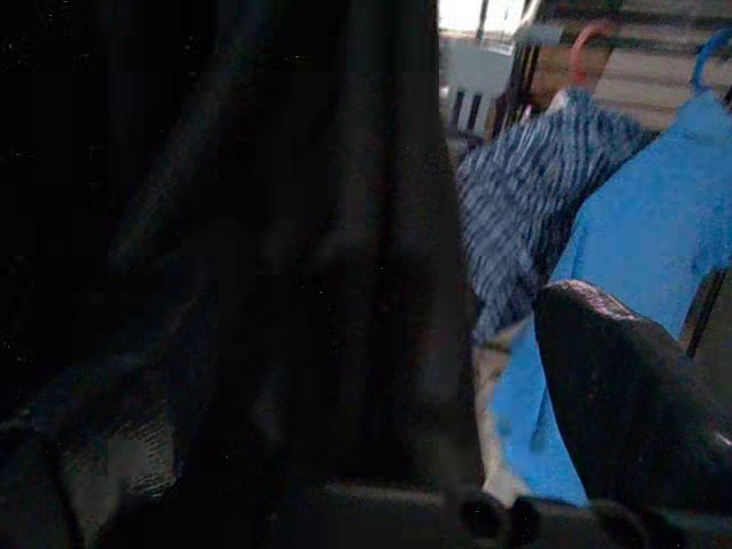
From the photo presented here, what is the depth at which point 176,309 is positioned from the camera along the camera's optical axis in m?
0.07

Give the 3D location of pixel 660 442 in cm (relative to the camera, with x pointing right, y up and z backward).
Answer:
(4.1, -2.4, -6.5)

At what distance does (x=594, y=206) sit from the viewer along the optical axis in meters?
0.49

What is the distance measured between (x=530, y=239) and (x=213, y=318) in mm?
506

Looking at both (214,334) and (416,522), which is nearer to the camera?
(416,522)

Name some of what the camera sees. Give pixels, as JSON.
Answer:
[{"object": "black cloth", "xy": [229, 287]}]

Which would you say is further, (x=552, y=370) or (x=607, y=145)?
(x=607, y=145)

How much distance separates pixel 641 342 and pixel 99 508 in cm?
8.2

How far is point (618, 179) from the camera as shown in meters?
0.49

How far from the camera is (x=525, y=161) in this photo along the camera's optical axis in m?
0.53

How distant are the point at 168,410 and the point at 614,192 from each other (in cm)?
53.1

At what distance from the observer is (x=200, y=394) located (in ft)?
0.26

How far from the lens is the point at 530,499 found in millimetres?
58

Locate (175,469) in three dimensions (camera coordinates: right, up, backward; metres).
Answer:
(-0.030, -0.031, -0.073)

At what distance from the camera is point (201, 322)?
7.9 centimetres

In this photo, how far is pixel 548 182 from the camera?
530 millimetres

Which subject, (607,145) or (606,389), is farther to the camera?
(607,145)
